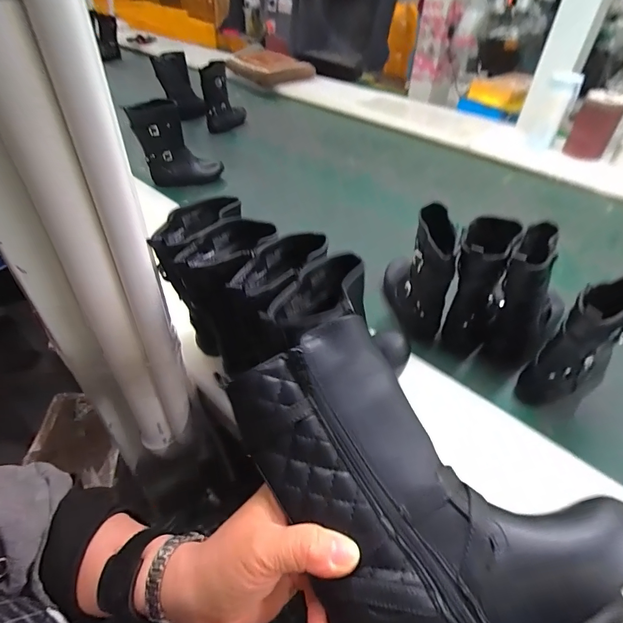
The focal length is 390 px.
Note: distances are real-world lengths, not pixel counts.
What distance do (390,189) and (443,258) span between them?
779 mm

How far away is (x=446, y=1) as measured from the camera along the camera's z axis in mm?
1393

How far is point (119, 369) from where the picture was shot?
47.1cm

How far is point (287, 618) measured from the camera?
0.47 meters

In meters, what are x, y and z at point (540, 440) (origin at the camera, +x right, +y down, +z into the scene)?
(0.271, 0.153, 0.465)

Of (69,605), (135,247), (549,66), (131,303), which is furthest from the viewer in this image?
(549,66)

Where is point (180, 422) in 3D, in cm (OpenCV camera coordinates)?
(-18.1, 15.3, 54.3)

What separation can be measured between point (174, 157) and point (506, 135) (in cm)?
105.8

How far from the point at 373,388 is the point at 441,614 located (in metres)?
0.12

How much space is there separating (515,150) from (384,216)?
0.49m

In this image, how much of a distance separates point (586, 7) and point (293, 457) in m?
1.47

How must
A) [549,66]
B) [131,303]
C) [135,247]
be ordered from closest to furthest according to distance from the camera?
[135,247] < [131,303] < [549,66]

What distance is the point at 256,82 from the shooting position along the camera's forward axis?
1.83 m

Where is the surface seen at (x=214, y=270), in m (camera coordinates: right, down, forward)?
(-0.095, -0.040, 0.384)

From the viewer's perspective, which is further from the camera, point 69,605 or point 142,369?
point 142,369

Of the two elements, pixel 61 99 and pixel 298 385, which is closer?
pixel 298 385

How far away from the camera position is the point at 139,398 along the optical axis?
1.657ft

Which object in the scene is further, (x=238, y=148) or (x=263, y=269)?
(x=238, y=148)

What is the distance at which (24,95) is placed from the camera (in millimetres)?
288

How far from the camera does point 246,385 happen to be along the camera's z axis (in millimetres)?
263

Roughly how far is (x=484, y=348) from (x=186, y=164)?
2.827 feet

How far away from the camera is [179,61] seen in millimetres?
1366

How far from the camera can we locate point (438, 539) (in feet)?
0.71
